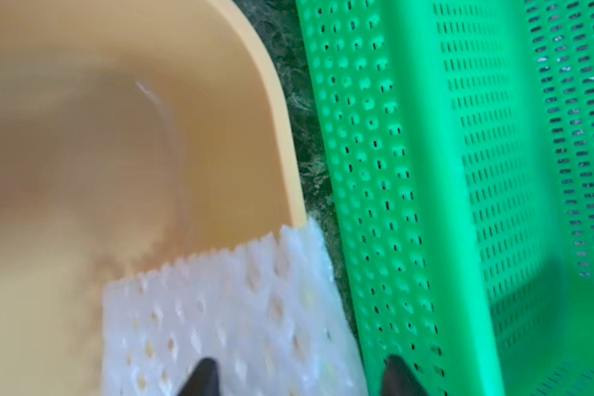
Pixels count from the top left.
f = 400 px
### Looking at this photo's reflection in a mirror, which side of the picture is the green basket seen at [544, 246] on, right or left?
left

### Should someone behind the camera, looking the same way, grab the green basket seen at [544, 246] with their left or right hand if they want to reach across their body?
left

